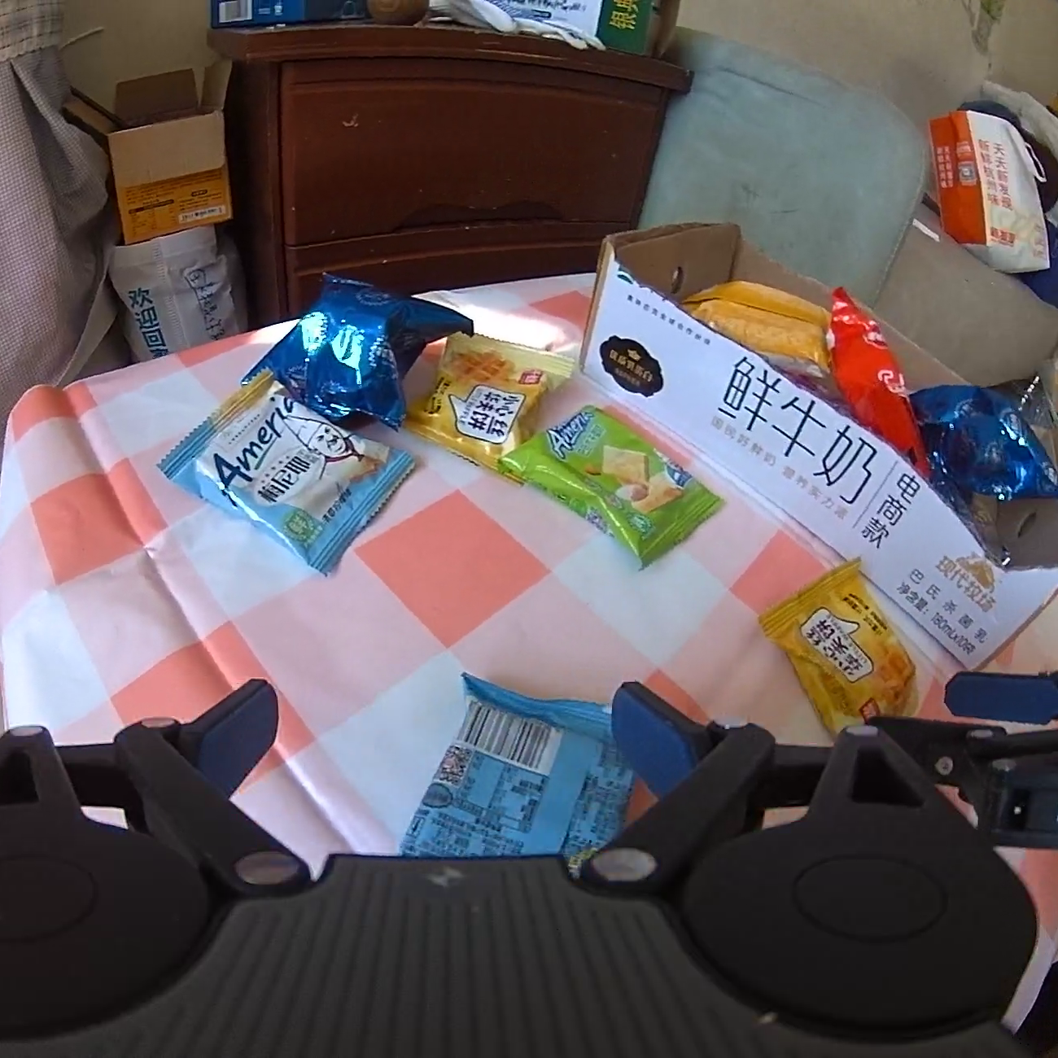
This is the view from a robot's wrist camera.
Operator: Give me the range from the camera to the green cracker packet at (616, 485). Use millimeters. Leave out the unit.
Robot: 254
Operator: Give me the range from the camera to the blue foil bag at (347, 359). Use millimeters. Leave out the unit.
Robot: 255
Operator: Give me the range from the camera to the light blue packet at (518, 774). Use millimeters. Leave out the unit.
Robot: 168
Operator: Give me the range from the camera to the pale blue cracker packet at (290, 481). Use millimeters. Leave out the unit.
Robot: 241
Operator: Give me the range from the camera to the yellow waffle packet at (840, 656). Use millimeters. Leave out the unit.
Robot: 205
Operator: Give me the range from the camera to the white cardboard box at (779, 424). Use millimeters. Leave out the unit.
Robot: 251
